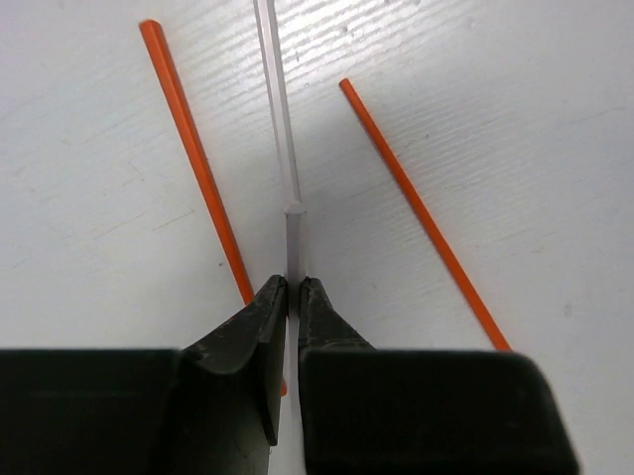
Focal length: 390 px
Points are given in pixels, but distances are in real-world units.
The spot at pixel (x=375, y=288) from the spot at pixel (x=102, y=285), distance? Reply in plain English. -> My estimate is 0.137 m.
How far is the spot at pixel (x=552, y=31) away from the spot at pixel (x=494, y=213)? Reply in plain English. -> Approximately 0.075 m.
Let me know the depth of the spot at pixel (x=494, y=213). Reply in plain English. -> Around 0.178 m.
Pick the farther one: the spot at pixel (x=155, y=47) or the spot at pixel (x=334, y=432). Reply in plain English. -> The spot at pixel (x=155, y=47), I'd say.
